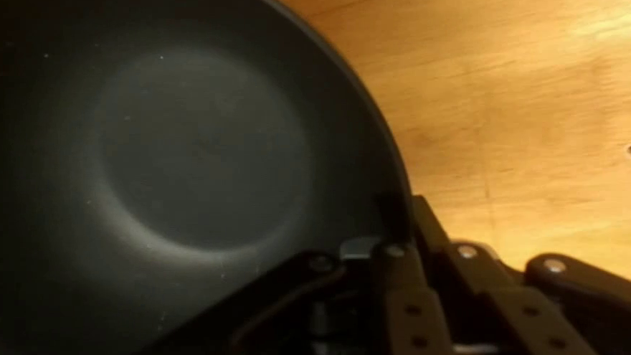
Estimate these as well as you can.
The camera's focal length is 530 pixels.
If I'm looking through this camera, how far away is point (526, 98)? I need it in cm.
around 29 centimetres

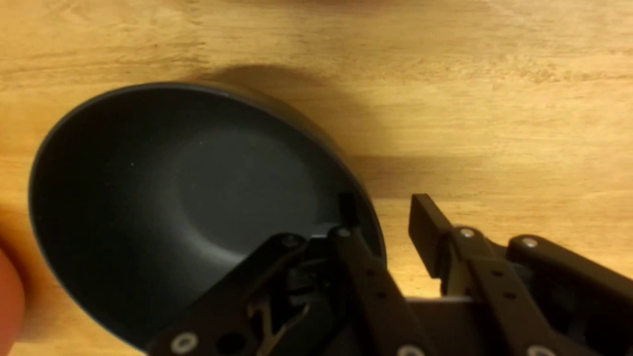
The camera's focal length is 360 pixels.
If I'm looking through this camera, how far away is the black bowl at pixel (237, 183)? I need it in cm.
around 23 centimetres

